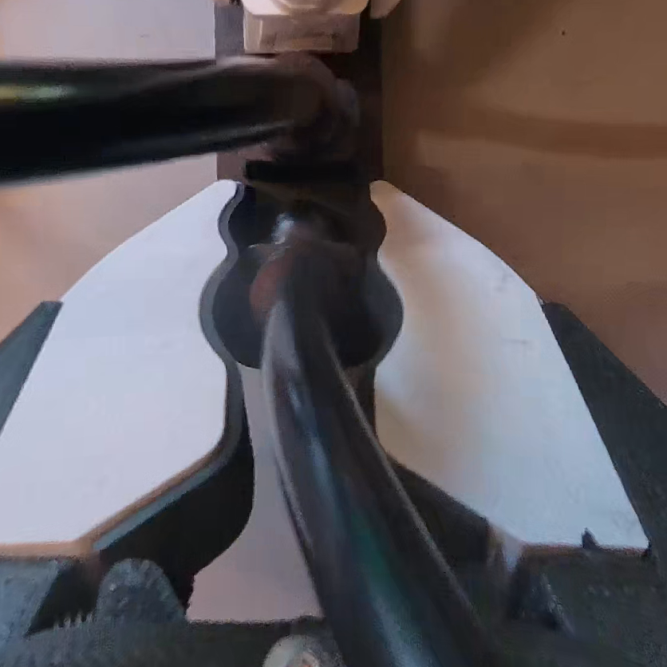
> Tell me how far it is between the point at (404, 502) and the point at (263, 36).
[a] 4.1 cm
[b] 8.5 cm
b
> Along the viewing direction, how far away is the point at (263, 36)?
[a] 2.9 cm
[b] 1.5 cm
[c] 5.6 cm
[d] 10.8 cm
d
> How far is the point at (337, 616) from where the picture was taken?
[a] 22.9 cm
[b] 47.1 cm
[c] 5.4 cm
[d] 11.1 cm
c
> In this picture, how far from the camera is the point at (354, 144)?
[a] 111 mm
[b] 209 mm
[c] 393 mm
a
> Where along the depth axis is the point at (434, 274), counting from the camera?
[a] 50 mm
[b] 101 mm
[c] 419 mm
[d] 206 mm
b
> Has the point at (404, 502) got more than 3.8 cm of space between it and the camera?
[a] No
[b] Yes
b
